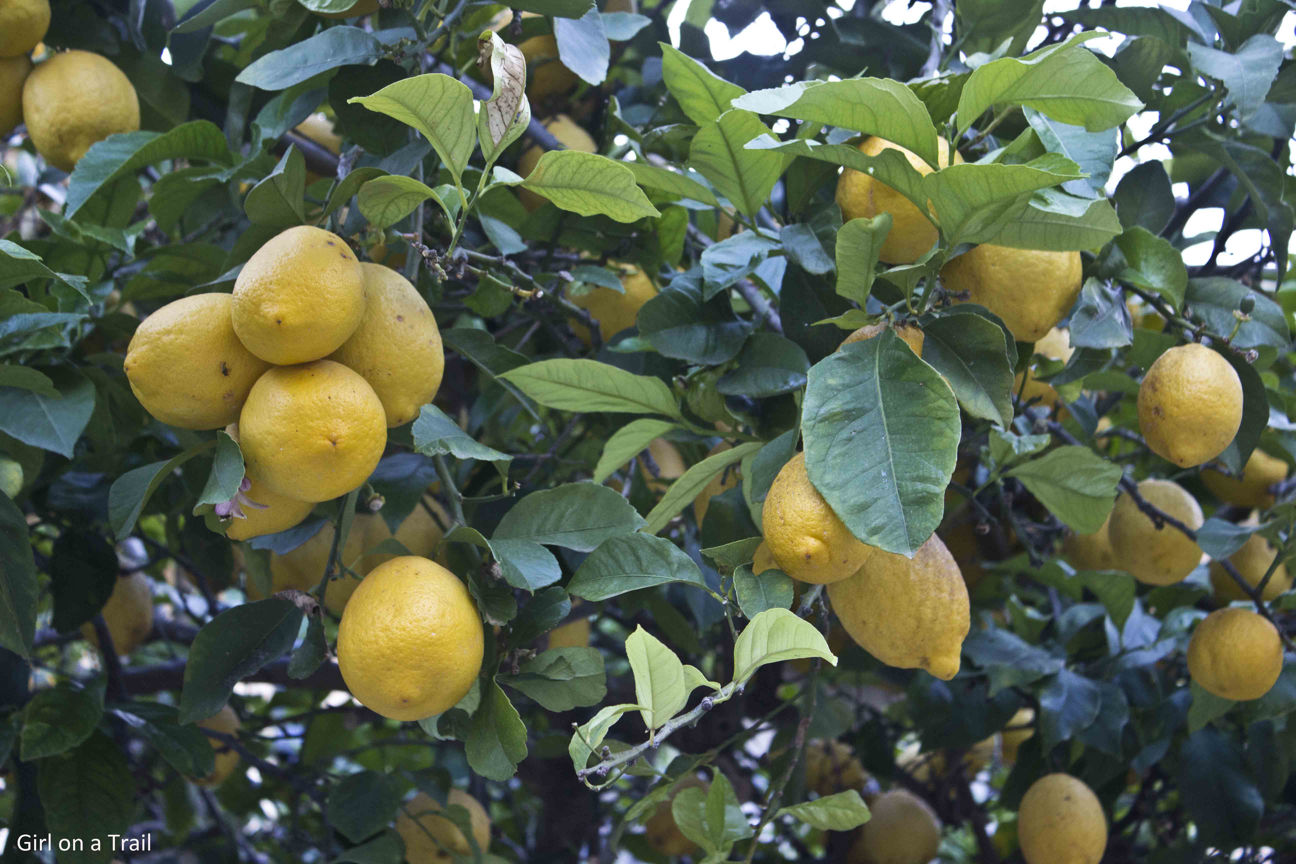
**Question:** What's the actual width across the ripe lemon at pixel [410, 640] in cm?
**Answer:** The width across the ripe lemon at pixel [410, 640] works out to 6.6 cm.

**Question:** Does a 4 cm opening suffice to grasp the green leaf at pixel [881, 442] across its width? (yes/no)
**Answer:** no

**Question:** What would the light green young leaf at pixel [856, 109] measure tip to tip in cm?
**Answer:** At full length, the light green young leaf at pixel [856, 109] measures close to 8.6 cm.

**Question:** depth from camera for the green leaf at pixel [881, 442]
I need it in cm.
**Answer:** The camera is separated from the green leaf at pixel [881, 442] by 53.7 cm.

